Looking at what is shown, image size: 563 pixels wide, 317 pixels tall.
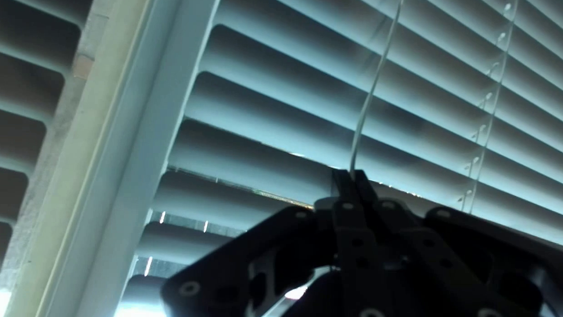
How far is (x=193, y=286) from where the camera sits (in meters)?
0.087

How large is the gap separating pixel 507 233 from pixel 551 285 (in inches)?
0.83

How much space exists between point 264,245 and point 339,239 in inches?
0.91

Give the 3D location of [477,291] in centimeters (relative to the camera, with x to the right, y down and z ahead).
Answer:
(4.5, 3.0, 7.5)

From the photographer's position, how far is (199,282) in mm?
88

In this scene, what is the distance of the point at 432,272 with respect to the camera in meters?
0.085

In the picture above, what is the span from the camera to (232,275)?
9.1 cm

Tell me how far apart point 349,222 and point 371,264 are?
2.9cm

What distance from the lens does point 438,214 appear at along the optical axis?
12.1cm

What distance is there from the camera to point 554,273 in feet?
0.299

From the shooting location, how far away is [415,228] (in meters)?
0.105

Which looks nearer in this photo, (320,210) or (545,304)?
(545,304)

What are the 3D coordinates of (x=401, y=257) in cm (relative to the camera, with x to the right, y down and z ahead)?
(3.7, 3.0, 10.1)

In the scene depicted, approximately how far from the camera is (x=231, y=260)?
3.80 inches

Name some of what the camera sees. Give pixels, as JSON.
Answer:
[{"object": "white cord", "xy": [369, 97]}]

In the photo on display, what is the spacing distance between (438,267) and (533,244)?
0.140ft
